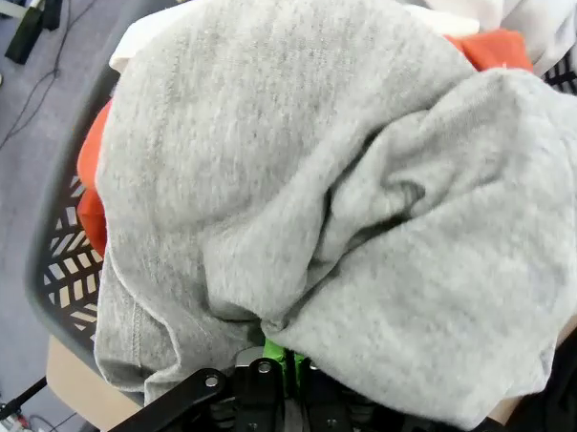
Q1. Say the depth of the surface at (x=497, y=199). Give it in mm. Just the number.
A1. 69

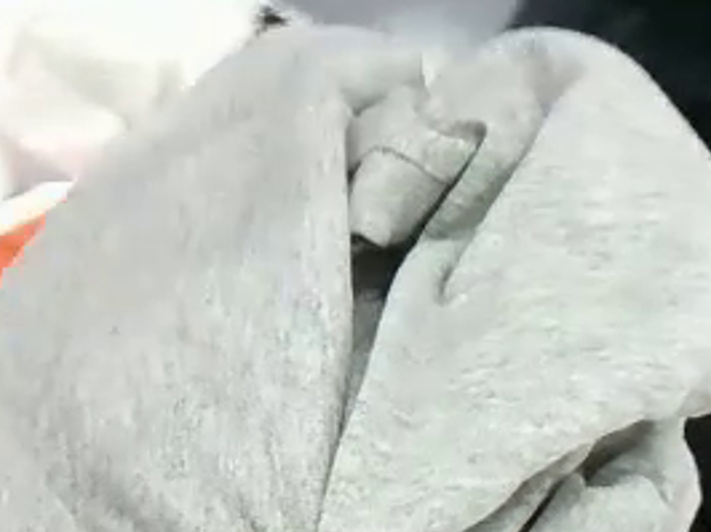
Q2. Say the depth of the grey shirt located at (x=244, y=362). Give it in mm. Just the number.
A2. 146

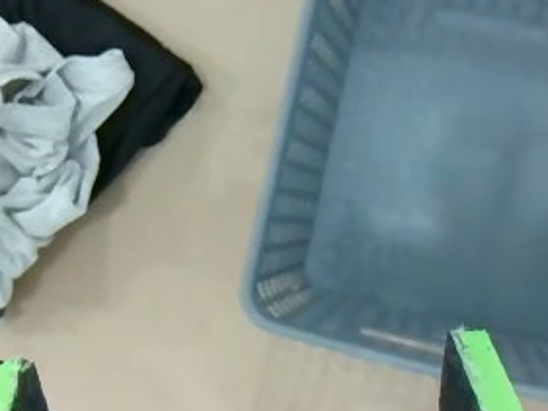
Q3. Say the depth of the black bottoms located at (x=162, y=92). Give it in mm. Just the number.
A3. 533

